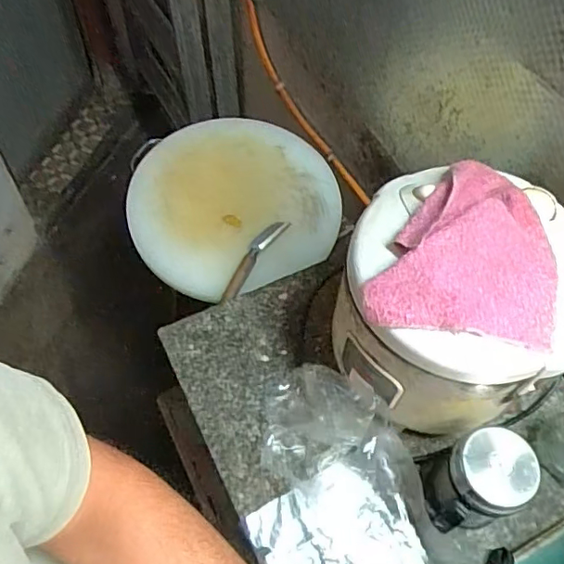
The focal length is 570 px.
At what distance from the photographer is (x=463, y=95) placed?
771mm

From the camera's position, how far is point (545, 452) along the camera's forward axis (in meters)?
0.71

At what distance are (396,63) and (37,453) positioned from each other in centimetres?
78.4

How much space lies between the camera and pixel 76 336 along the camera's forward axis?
1.79 metres

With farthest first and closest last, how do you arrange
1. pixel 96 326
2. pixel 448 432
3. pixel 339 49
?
1. pixel 96 326
2. pixel 339 49
3. pixel 448 432

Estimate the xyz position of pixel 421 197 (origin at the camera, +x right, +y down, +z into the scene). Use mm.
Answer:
(147, -90, 598)

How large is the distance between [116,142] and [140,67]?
0.910 ft

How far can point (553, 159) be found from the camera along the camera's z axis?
2.241 feet

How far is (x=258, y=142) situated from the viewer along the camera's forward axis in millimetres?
1049

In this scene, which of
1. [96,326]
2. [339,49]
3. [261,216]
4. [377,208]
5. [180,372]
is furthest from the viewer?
[96,326]

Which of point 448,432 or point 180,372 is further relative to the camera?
point 180,372

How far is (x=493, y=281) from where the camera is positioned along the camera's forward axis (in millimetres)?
538

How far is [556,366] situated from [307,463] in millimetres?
308

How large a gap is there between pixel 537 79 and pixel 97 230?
1.55 m

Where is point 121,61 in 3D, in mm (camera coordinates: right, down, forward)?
(-545, -745, 1915)

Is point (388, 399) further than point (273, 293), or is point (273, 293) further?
point (273, 293)

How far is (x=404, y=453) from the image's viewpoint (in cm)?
69.1

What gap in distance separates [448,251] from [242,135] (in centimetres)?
60.8

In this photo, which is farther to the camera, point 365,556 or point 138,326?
point 138,326

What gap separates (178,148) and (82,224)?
988mm

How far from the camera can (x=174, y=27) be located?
149.4 cm

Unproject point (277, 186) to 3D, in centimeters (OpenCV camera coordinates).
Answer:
(-0.8, -17.2, 102.3)

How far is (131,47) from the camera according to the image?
1.83 metres
